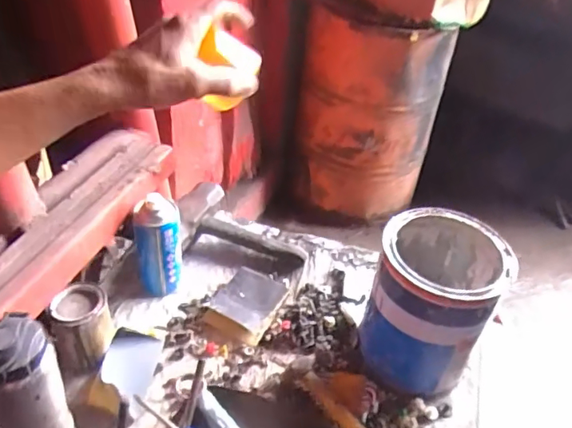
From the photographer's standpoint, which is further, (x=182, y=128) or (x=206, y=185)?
(x=182, y=128)

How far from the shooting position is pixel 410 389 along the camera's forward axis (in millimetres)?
717

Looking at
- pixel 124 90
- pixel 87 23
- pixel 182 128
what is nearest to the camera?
pixel 124 90

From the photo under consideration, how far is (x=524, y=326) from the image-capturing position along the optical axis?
5.809 ft

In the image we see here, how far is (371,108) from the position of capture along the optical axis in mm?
1764

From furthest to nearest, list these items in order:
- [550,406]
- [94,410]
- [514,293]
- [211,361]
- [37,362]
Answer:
[514,293] → [550,406] → [211,361] → [94,410] → [37,362]

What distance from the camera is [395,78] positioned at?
1657 millimetres

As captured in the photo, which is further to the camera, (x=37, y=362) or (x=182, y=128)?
(x=182, y=128)

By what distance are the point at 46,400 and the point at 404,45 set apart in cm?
142.9

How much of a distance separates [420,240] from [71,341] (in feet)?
1.66

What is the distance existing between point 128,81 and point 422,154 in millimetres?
1737

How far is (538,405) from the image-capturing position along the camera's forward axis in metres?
1.65

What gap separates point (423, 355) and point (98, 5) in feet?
2.46

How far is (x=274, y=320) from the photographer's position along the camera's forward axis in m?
0.80

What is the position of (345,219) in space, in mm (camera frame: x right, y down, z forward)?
(242, 24, 2089)

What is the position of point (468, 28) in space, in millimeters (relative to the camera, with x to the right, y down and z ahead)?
(620, -631, 1748)

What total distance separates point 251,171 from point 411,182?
2.210 feet

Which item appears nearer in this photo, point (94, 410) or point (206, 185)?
point (94, 410)

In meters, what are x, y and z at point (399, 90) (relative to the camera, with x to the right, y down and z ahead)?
(0.373, -0.407, 1.697)

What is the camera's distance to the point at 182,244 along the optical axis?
0.86 m

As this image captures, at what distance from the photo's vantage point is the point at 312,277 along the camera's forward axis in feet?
2.93

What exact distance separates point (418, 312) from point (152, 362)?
0.38 meters

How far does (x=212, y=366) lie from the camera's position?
0.74 meters
